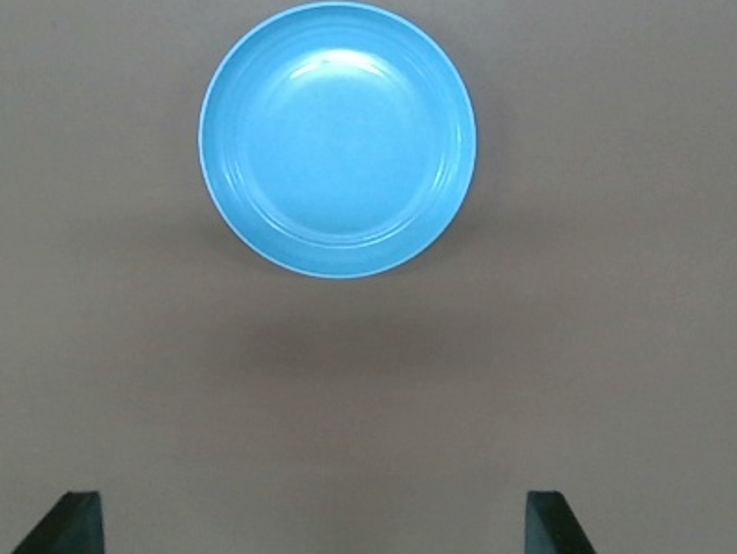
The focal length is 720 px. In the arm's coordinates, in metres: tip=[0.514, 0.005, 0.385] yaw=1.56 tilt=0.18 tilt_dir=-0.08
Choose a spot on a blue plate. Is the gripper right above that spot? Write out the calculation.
Blue plate: pixel (337, 121)
Where the gripper would land: (353, 181)
Gap right in the image ≈ -0.010 m
Gap up in the image ≈ 0.045 m
Image right, in the arm's axes = (cos(yaw), sin(yaw)) = (cos(1.56), sin(1.56)) = (0.011, 1.000)
Image up, in the arm's axes = (-sin(yaw), cos(yaw)) = (-1.000, 0.011)
Move = gap right × image right + gap up × image up = -0.010 × (0.011, 1.000) + 0.045 × (-1.000, 0.011) = (-0.045, -0.010) m
Goal = tip + move = (0.514, 0.005) + (-0.045, -0.010) = (0.469, -0.005) m
Length of the move = √((-0.045)² + (-0.010)²) = 0.046 m
Lined up (within 0.02 m)? 0.046 ≥ 0.02, so no
